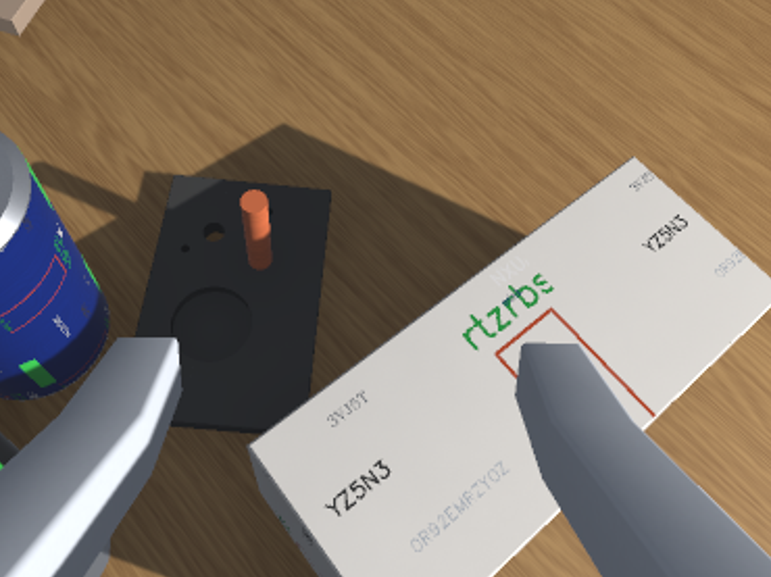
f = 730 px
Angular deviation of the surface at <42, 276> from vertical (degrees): 0
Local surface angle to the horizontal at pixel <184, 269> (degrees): 0
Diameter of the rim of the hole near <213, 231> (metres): 0.011
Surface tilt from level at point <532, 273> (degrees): 0
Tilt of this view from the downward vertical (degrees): 25
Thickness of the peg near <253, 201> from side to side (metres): 0.011
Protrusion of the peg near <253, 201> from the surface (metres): 0.054
